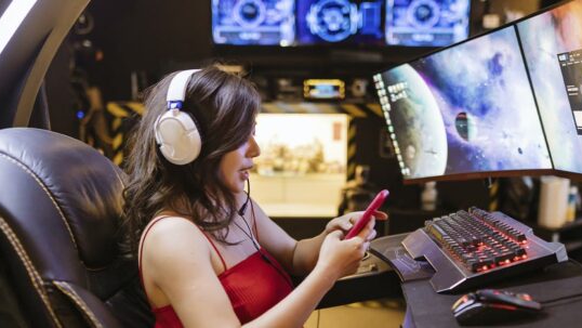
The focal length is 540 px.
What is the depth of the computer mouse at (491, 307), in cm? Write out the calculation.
Opposite edges: (451, 311), (539, 302)
Real span ≈ 16.2 cm
Span in pixels = √((539 − 451)² + (311 − 302)²) = 88 px
Depth = focal length × real span / span in pixels = 540 × 16.2 / 88 = 99.4 cm
